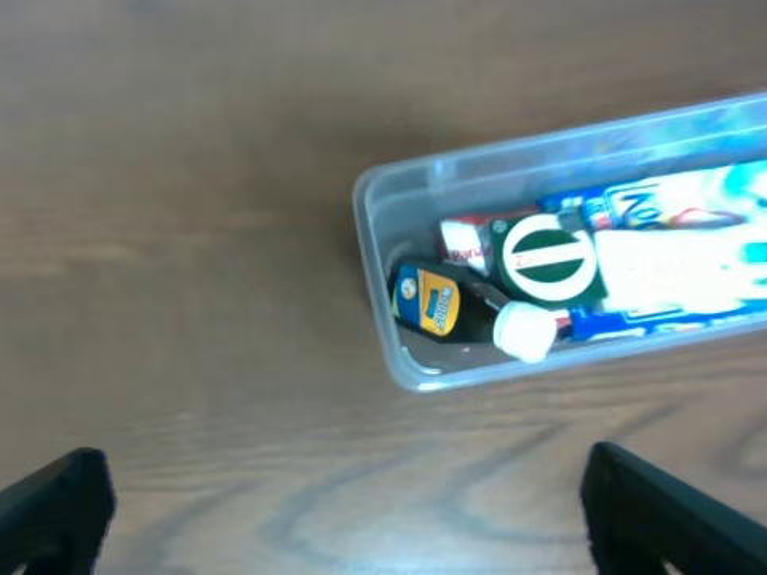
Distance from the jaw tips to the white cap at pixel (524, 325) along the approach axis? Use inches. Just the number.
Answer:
6.8
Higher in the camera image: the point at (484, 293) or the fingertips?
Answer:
the point at (484, 293)
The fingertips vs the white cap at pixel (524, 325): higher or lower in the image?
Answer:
lower
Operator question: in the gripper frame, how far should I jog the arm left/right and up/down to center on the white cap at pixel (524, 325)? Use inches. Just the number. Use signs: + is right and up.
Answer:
(+4.0, -2.7)
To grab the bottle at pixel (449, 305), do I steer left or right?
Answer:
right
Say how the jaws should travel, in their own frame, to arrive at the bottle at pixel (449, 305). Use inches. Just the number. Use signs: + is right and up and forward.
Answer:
(+2.7, -2.9, +8.1)
